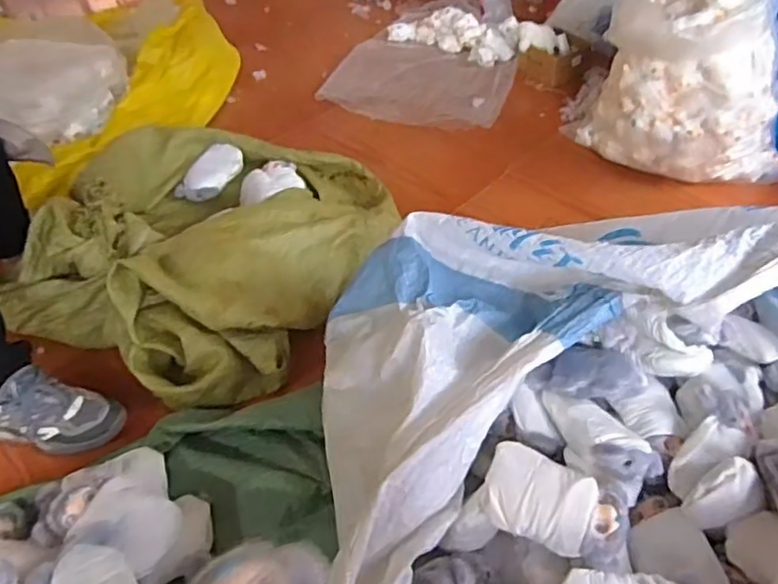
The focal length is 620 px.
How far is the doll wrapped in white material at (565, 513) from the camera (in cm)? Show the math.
Endpoints: (485, 476), (627, 539)
True size ≈ 20.2 cm
Size in pixels = √((627 − 485)² + (539 − 476)²) = 155 px
Depth = focal length × true size / size in pixels = 620 × 20.2 / 155 = 80.8 cm
